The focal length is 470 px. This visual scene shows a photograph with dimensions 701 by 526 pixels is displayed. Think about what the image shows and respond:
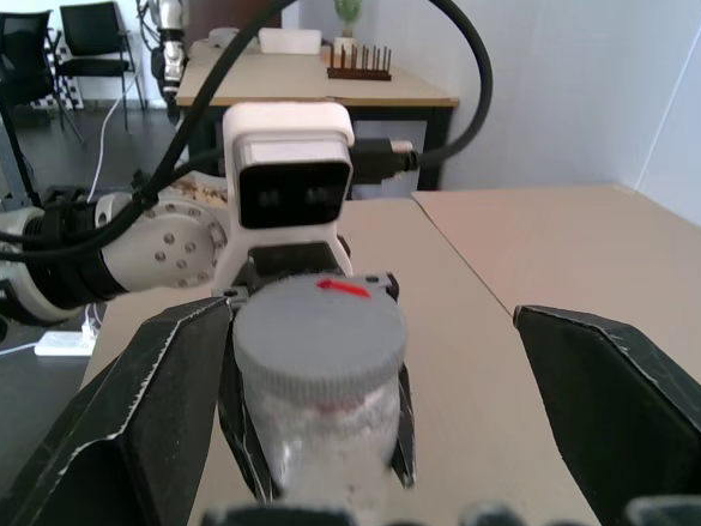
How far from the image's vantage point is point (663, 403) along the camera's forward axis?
0.207ft

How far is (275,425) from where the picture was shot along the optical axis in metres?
0.119

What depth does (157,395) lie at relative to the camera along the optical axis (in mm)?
64

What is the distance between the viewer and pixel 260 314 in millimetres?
131

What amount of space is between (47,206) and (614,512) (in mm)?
288

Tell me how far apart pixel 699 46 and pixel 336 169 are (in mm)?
774

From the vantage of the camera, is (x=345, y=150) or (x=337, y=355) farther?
(x=345, y=150)

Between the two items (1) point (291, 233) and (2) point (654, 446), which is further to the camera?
(1) point (291, 233)

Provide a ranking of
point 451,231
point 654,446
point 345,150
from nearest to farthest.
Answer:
point 654,446 → point 345,150 → point 451,231

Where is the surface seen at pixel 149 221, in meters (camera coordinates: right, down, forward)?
(-0.103, -0.021, 0.242)

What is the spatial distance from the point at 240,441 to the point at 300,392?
36 millimetres

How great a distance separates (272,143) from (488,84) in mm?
94

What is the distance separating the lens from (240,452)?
0.136 metres

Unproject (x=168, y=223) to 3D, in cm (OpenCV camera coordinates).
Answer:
(-9.4, -2.0, 24.2)

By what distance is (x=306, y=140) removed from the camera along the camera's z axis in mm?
168

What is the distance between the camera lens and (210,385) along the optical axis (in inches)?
3.45

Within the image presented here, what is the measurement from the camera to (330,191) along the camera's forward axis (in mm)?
179

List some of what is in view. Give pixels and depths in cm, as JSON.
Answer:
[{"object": "lid", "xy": [319, 333], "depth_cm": 12.2}]
